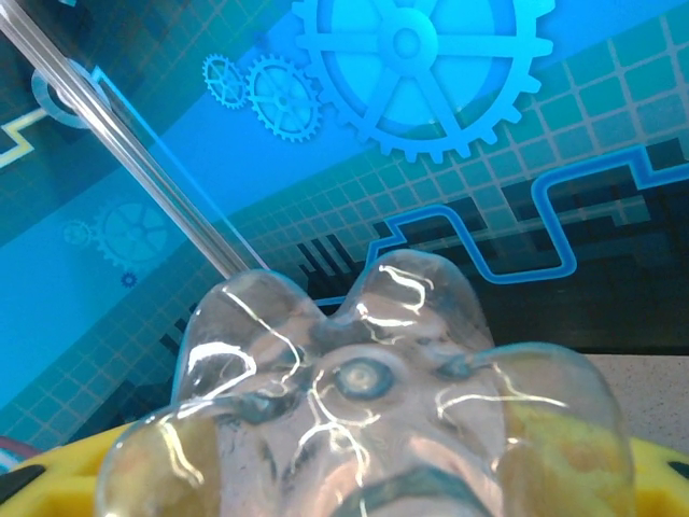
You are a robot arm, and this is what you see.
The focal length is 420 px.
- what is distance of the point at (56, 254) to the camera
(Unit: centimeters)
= 74
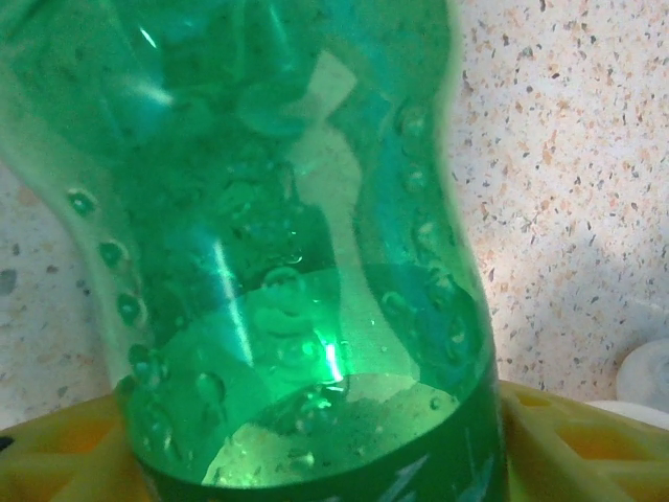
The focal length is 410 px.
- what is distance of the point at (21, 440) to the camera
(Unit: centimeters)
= 6
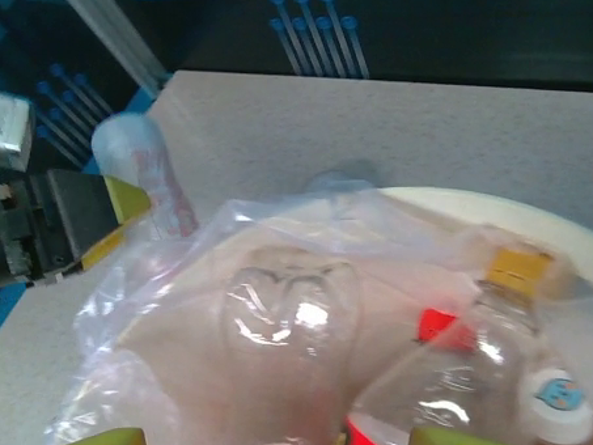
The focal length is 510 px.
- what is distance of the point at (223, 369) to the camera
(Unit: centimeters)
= 22
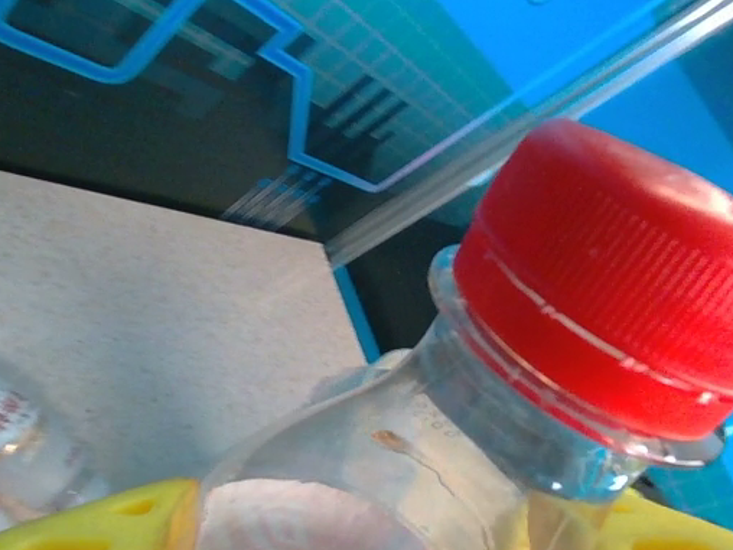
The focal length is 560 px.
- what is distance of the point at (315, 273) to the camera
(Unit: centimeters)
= 94
